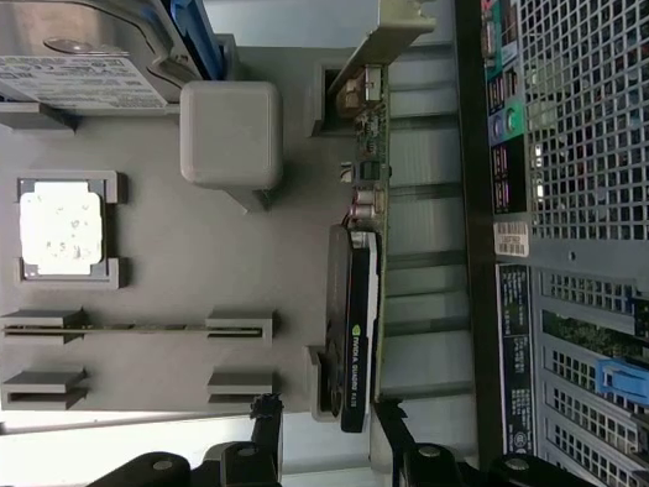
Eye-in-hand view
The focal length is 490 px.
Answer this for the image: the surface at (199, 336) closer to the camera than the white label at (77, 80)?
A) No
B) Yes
A)
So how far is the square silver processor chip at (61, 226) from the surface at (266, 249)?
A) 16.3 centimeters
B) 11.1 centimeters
B)
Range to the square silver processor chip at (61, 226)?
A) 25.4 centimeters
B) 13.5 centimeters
A)
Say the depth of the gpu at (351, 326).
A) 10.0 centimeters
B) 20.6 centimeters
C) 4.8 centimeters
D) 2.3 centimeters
B)
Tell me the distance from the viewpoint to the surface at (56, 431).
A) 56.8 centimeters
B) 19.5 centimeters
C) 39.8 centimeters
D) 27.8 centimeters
D)
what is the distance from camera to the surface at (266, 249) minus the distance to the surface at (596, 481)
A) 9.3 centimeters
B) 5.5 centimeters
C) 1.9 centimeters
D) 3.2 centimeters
B)
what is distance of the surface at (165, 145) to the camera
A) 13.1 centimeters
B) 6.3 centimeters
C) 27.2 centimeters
C)
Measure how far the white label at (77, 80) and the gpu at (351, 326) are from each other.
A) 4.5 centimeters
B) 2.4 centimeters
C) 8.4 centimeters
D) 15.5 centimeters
D)
